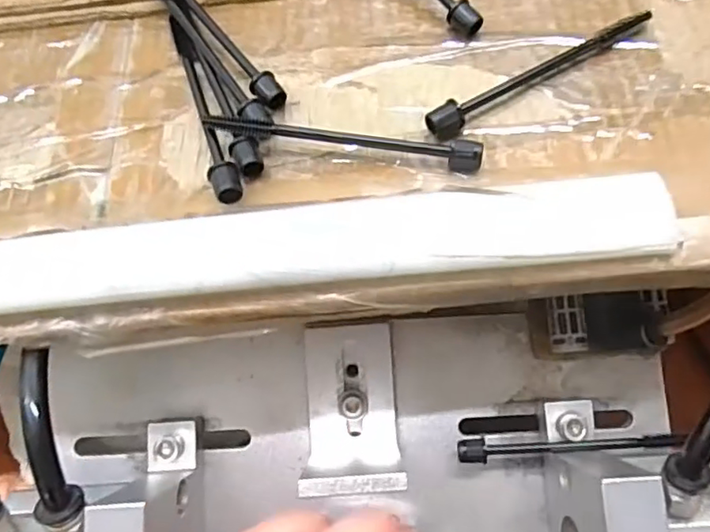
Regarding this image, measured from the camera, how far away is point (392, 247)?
182 mm

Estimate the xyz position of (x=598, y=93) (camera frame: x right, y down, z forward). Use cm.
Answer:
(9.1, -6.4, 21.3)

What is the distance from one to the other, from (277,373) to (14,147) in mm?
140

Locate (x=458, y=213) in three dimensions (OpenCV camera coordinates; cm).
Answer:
(3.3, -1.7, 18.3)

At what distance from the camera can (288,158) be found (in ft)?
0.70

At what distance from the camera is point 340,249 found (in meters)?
0.18

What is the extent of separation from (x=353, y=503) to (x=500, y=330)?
0.327 ft

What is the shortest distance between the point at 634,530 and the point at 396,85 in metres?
0.17

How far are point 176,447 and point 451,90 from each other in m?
0.18

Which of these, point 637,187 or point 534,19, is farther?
point 534,19

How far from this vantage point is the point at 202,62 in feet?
0.75

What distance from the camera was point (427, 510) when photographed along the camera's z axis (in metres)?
0.25

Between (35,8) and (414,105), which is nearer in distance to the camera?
(414,105)

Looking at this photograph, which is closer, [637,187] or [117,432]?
[637,187]

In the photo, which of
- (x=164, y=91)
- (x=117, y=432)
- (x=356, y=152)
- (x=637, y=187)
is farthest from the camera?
(x=117, y=432)

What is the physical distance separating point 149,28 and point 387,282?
15.9 cm

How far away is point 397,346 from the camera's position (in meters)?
0.26

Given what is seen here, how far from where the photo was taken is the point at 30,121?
0.23 m

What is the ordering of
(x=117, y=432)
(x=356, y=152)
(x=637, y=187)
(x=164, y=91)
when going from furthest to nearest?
(x=117, y=432)
(x=164, y=91)
(x=356, y=152)
(x=637, y=187)

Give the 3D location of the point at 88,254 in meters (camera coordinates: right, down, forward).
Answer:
(-0.088, -0.004, 0.193)

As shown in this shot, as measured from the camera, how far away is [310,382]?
0.26 metres

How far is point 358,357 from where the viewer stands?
256 mm

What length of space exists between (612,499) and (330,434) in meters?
0.11
